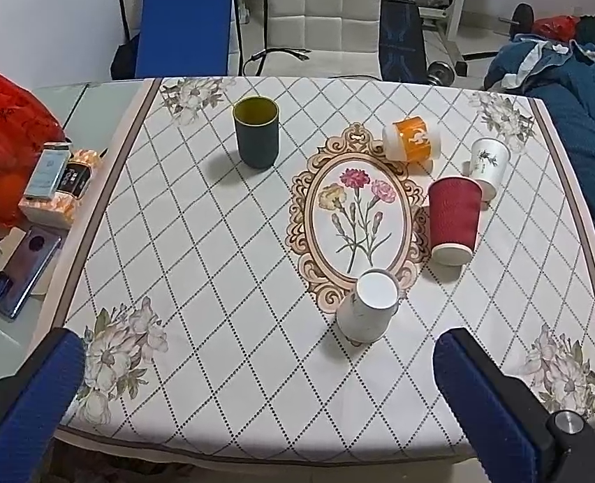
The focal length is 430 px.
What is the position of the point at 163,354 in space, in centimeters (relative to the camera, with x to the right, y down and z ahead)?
(-17.8, 15.6, 54.3)

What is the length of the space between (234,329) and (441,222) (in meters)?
0.33

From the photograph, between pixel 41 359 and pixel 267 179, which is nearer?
pixel 41 359

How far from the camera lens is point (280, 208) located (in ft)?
2.23

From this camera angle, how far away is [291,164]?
2.397 ft

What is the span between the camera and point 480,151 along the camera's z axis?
0.68 metres

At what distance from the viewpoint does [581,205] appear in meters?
0.69

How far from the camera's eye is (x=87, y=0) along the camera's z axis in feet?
3.35

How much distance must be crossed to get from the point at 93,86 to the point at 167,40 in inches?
17.82

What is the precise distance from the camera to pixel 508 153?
67.9 cm

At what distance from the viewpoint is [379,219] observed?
67.1 centimetres

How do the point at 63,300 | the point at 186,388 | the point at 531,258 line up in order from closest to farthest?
the point at 186,388
the point at 63,300
the point at 531,258

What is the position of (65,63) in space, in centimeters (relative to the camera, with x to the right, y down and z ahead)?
(-63.9, -48.8, 98.9)

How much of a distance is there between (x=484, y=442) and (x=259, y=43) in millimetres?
1711

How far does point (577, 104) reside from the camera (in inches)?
58.01

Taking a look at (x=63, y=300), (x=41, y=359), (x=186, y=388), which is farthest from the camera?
(x=63, y=300)

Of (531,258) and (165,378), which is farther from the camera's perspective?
(531,258)

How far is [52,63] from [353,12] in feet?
3.28

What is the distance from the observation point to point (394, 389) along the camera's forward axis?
20.77 inches

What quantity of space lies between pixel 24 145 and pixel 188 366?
479 millimetres

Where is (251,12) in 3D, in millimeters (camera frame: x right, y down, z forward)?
(-250, -1344, 2258)

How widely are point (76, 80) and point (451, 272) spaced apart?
3.651 feet

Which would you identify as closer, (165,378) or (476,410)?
(476,410)
